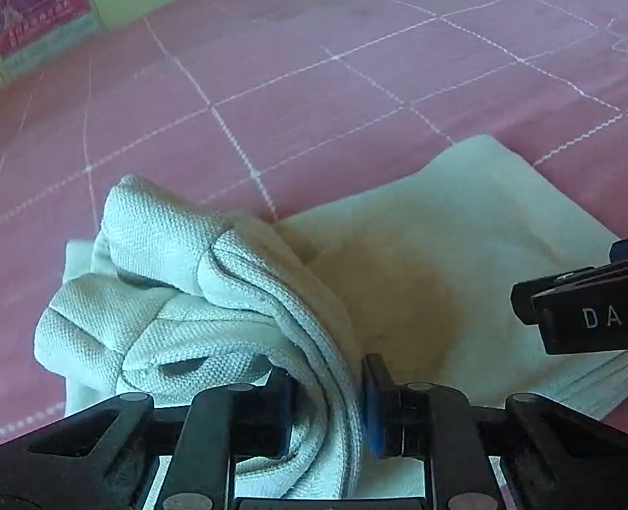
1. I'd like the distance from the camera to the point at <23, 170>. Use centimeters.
Estimated at 51.7 cm.
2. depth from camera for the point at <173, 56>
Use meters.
0.633 m.
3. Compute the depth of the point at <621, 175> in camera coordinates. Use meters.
Around 0.265 m.
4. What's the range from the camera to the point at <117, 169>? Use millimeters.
Estimated at 448 mm.
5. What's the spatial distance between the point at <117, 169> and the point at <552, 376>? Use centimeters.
The distance is about 41.7 cm.
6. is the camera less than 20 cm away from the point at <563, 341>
Yep.
